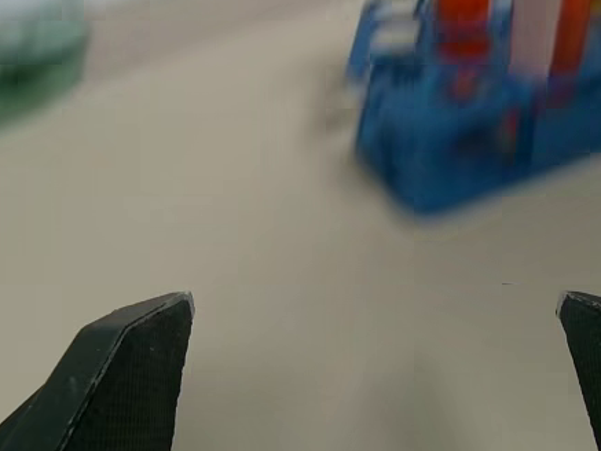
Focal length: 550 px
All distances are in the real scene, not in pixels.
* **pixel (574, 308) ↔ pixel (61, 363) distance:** 8.3 centimeters
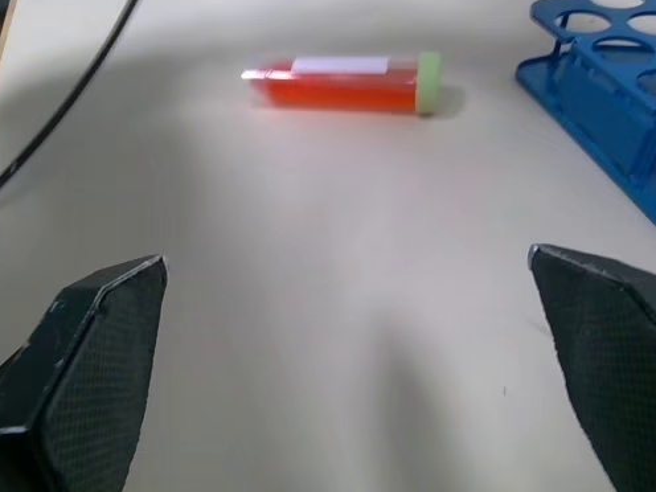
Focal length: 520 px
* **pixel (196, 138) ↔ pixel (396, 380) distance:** 18.0 centimeters
